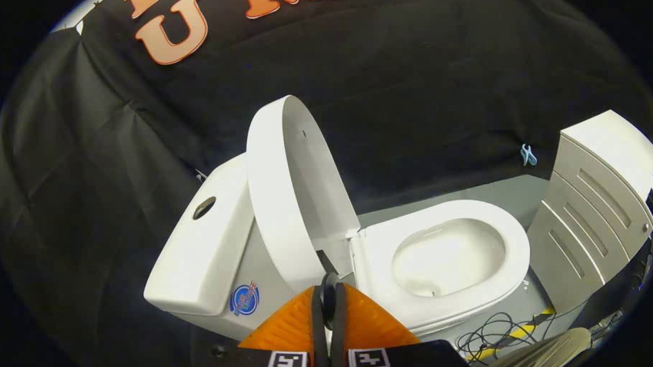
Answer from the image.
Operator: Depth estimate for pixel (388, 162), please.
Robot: 109.1 centimetres.
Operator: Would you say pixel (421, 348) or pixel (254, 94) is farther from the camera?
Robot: Pixel (254, 94).
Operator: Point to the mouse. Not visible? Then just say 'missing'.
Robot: missing
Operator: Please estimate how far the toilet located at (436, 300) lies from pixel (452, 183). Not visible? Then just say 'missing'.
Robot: 95.4 centimetres.
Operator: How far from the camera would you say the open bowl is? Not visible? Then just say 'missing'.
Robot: 59.6 centimetres.
